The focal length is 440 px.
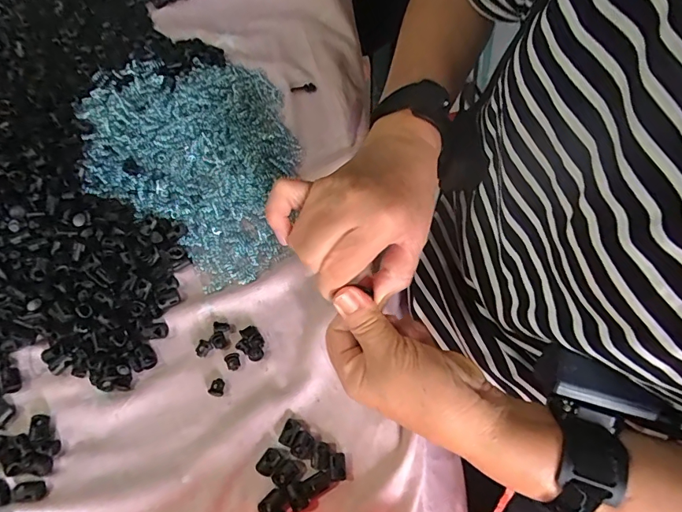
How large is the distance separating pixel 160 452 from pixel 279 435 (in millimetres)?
95

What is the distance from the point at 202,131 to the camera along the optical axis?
473 millimetres

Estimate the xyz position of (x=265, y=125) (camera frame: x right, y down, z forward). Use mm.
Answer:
(-84, -144, 485)

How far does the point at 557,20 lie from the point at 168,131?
0.379 meters

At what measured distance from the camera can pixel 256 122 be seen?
486mm

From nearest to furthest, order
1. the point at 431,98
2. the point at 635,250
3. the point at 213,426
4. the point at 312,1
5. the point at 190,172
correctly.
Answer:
the point at 635,250 → the point at 431,98 → the point at 213,426 → the point at 190,172 → the point at 312,1

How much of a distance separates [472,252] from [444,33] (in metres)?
0.182

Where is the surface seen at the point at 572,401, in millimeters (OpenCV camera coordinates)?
(147, 92, 278)

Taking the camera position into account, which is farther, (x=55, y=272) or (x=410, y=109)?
(x=55, y=272)

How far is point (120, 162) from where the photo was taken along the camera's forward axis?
1.463 ft

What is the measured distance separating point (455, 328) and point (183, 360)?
9.65 inches

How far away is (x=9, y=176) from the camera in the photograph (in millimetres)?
390

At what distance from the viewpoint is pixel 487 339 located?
376 mm

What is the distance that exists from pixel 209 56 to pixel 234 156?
0.156 metres

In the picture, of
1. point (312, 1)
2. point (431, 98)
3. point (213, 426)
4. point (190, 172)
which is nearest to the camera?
point (431, 98)

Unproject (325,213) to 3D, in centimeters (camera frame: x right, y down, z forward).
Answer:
(-1.0, -2.8, 28.9)

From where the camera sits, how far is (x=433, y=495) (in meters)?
0.370

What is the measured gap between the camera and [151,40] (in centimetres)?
52.6

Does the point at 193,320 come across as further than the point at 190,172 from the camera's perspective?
No

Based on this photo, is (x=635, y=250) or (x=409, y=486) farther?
(x=409, y=486)

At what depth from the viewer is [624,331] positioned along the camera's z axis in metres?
0.233

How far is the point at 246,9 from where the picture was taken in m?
0.570

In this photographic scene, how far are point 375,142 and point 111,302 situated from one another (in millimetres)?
262
